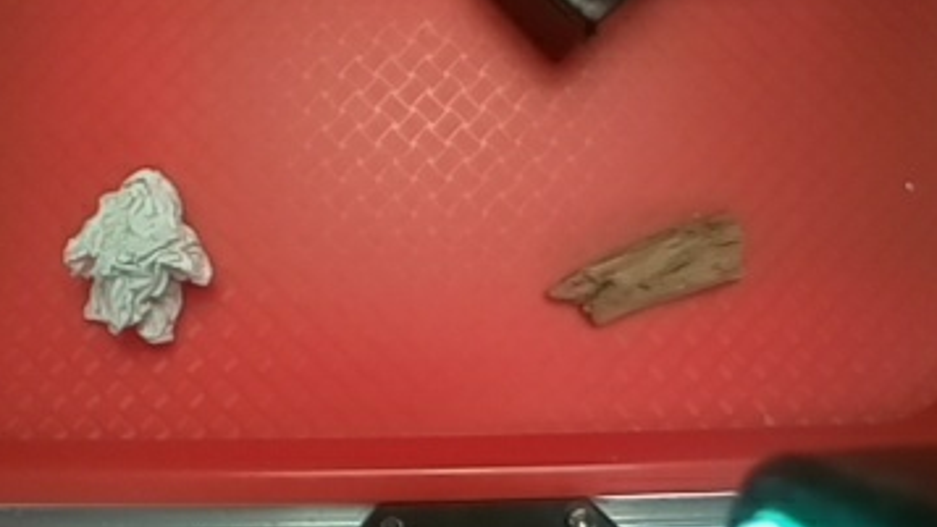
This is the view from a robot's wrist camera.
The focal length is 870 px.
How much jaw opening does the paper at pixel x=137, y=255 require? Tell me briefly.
About 1.4 inches across.
